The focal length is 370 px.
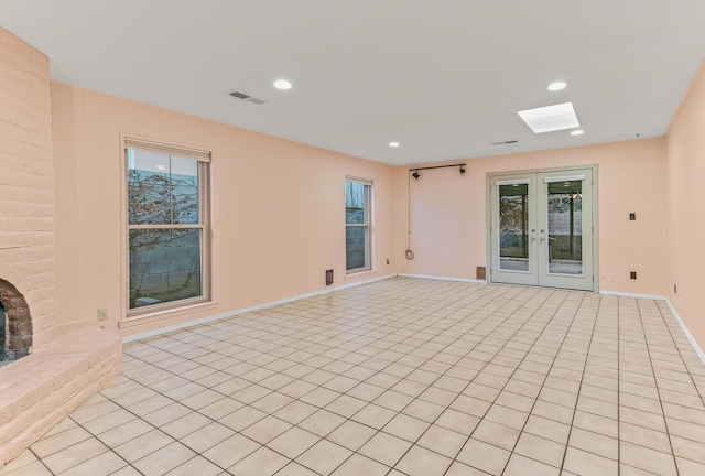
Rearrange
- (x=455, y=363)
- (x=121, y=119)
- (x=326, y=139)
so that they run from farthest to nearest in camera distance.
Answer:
(x=326, y=139), (x=121, y=119), (x=455, y=363)

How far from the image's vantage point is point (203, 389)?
2631 mm

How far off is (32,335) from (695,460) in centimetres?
397

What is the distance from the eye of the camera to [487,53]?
2.73 metres

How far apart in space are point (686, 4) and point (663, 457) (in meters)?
2.51

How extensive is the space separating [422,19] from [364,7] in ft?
1.29

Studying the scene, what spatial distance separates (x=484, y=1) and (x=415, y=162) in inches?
218

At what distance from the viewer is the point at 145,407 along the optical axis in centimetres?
238

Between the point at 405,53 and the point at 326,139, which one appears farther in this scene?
the point at 326,139

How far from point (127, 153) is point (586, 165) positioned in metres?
6.57

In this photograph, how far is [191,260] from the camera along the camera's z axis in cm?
447

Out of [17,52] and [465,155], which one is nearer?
[17,52]

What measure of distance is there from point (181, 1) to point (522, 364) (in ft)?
11.6

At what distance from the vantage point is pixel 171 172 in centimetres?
420

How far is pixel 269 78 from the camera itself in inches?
126

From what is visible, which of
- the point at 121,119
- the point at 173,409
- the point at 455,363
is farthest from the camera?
the point at 121,119

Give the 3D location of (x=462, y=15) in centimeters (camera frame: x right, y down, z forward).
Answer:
(67, -137, 225)

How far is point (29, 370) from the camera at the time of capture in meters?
2.21

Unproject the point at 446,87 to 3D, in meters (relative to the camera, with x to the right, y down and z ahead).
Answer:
(0.88, -1.40, 3.41)

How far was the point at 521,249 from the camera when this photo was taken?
6.73 m

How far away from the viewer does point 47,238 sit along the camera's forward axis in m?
2.73

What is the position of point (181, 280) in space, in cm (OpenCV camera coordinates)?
(-206, 51, 439)

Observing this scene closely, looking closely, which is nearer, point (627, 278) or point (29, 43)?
point (29, 43)
